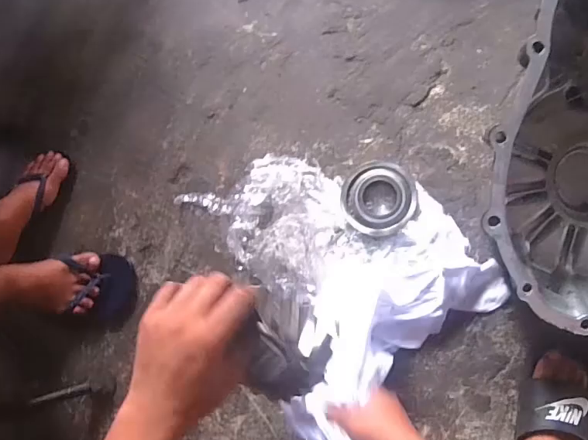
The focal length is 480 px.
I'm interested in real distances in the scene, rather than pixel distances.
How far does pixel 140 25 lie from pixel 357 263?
2.026 feet

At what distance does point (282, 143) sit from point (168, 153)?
0.20m

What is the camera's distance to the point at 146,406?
33.9 centimetres

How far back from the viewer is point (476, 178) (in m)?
0.67

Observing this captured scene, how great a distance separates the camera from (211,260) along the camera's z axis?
741 mm

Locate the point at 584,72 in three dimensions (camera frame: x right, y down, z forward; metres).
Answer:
(0.401, -0.212, 0.553)

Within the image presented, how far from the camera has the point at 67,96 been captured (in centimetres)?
86.0

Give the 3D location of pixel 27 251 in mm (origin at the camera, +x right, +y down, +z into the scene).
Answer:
(-512, 56, 810)

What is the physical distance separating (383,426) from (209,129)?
0.53m

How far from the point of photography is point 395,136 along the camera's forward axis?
27.66 inches

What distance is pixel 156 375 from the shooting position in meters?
0.34

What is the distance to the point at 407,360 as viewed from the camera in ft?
2.13

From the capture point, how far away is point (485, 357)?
629 mm

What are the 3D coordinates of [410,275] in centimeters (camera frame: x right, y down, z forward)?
(15.9, 7.6, 63.5)

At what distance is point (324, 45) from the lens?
75.1 cm

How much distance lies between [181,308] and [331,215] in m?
0.36
